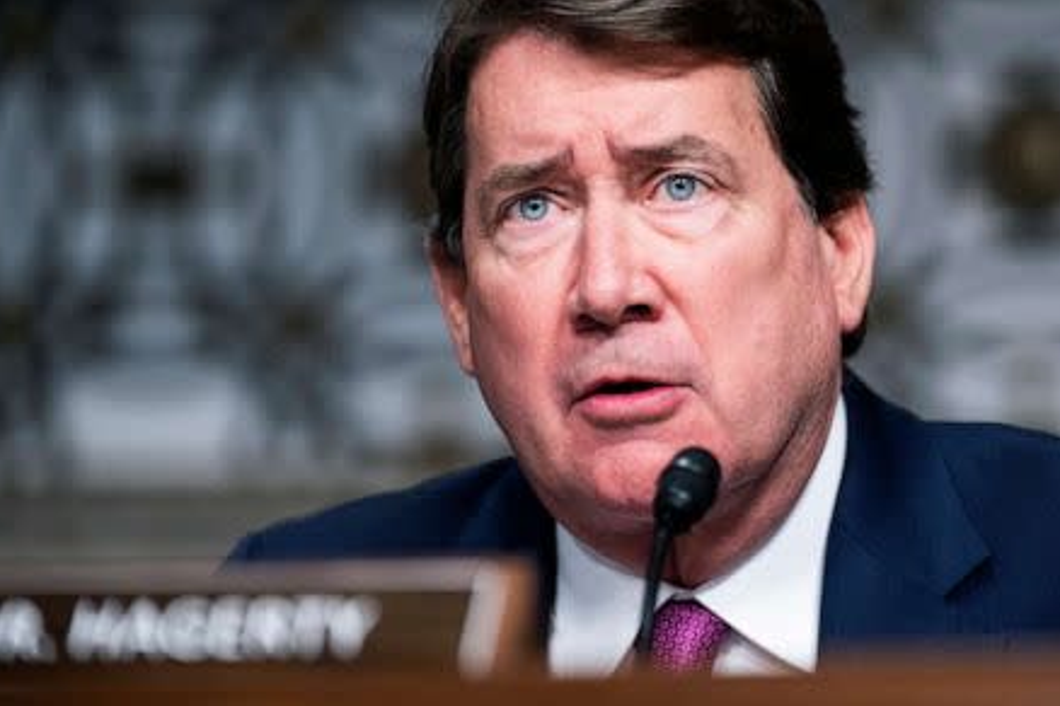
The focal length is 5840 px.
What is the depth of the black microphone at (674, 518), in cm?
215.9
